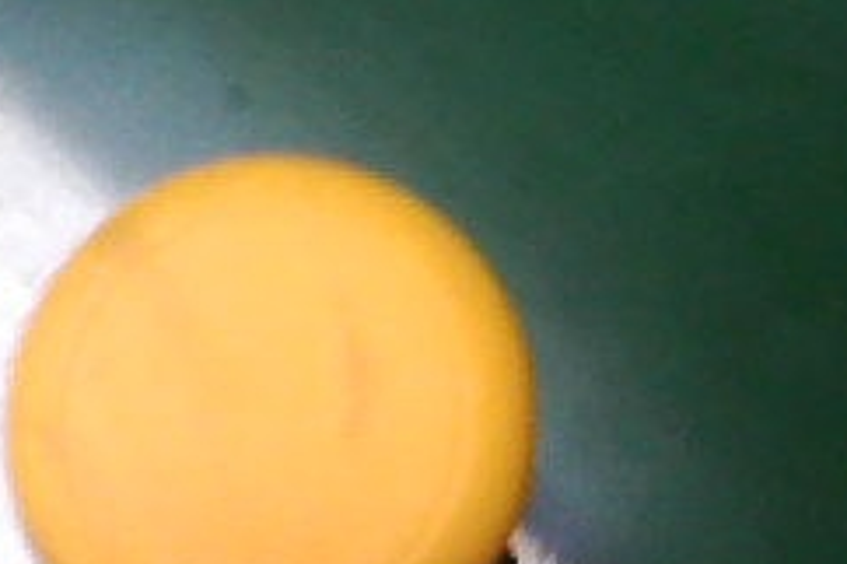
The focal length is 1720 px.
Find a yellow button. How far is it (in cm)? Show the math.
Position in the image: (274, 380)
Endpoints: (12, 425), (533, 425)
Size in pixels = 533 - 12 = 521 px
Physical size ≈ 3.4 cm
Distance = focal length * physical size / size in pixels = 1720 * 3.4 / 521 = 11.2 cm
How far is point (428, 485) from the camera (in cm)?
10.9
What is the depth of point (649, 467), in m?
0.192
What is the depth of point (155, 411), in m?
0.110
